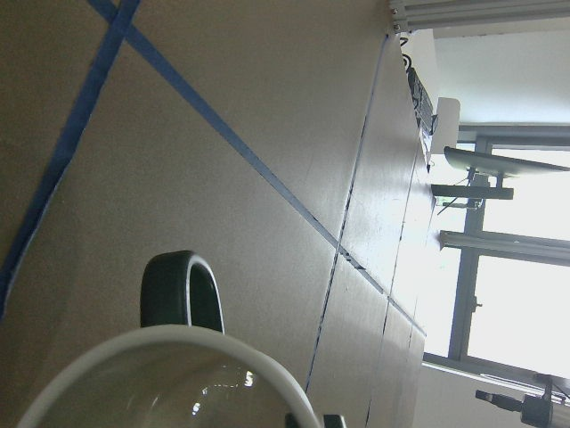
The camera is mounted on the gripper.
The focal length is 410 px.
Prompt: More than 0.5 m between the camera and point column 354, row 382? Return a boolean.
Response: True

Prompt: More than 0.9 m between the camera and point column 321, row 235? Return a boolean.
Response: False

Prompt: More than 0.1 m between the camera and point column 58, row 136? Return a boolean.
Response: True

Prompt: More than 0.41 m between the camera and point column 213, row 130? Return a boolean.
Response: False

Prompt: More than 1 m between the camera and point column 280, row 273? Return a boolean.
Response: False

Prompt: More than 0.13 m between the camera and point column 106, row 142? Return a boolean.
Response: True

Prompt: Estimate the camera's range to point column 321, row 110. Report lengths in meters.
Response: 0.457

